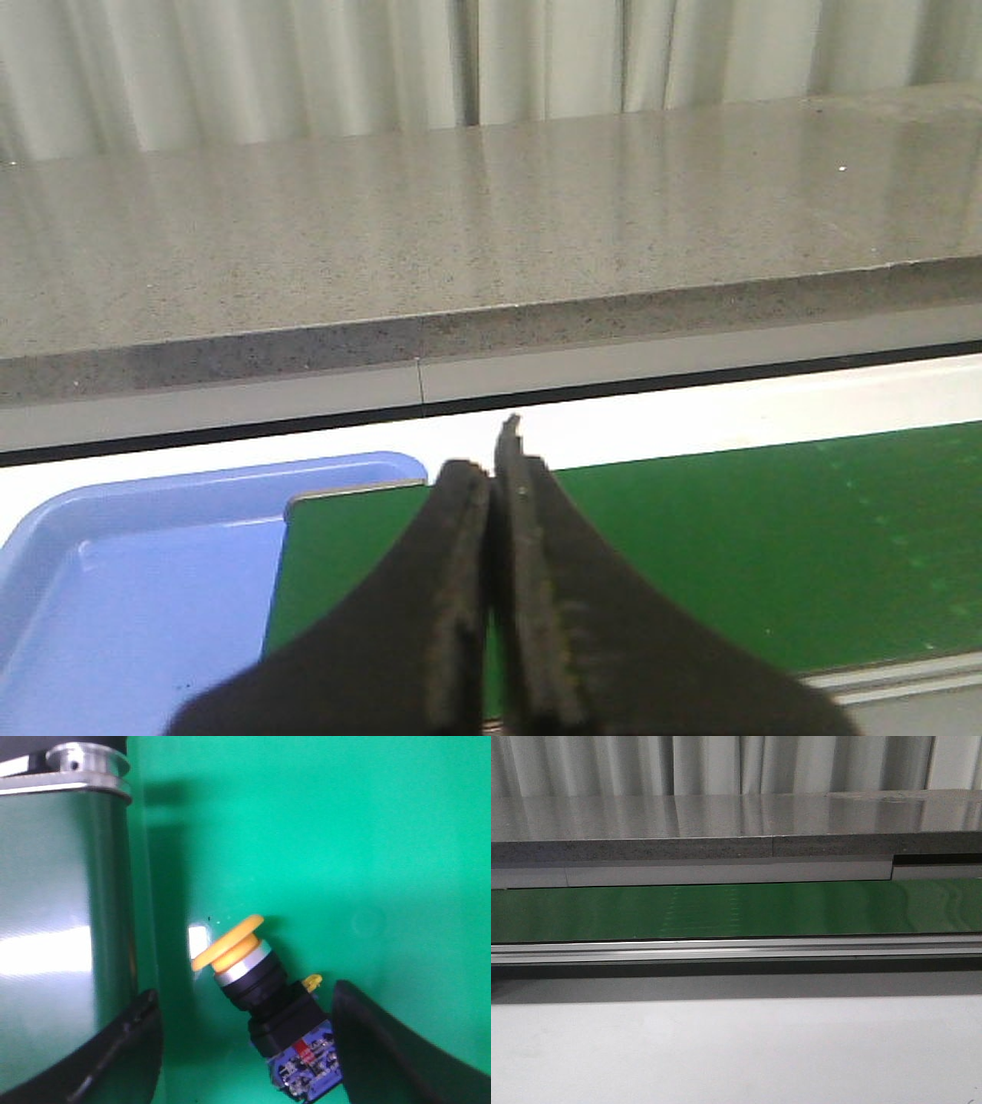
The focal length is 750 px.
Looking at this photo, what's the depth of the point at (600,390)? In millimeters, please. Number only.

630

Tell me the distance between the camera and the point at (775,278). In millimeters, please. Number only.

582

Distance of the green flat belt at (736,537) relative to the grey speckled stone bench at (462,231)? In millimeters, please. Number only.

435

Say which is nearer to the lens: the green flat belt at (736,537) or the light blue plastic tray at (125,582).

green flat belt

How far into the scene is the grey speckled stone bench at (462,231), counting from the camera? In millimeters, please. Number only.

735

